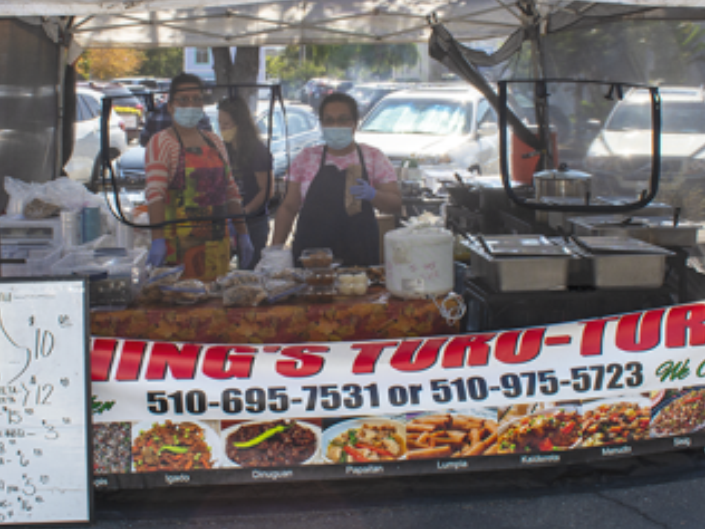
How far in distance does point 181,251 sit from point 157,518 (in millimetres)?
1672

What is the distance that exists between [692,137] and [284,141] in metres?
2.52

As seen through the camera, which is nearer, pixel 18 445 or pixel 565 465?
pixel 18 445

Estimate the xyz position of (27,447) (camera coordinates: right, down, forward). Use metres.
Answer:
(-1.25, 0.70, 3.50)

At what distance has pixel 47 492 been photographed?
3514mm

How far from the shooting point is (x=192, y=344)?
3.84 metres

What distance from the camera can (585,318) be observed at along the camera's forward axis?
415 centimetres

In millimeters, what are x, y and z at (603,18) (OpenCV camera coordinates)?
(1611, -1578, 5771)

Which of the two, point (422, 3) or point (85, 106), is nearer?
point (422, 3)

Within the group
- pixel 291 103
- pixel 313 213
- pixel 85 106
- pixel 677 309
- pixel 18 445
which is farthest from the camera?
pixel 85 106

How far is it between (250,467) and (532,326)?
135cm

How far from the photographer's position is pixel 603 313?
164 inches

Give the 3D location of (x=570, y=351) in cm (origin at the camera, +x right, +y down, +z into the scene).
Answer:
(94, 37, 400)

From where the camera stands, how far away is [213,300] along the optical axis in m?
4.12

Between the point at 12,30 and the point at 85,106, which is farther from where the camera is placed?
the point at 85,106

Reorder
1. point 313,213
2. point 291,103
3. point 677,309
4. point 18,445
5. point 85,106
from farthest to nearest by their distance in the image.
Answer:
1. point 85,106
2. point 291,103
3. point 313,213
4. point 677,309
5. point 18,445

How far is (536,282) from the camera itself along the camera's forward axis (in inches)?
159

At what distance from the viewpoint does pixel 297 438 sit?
12.6 feet

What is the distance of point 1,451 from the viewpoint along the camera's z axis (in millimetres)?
3498

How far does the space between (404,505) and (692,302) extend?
1.64 meters

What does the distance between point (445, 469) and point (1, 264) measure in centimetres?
221

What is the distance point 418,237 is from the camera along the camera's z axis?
4.02 m

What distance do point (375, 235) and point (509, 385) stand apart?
1.72m
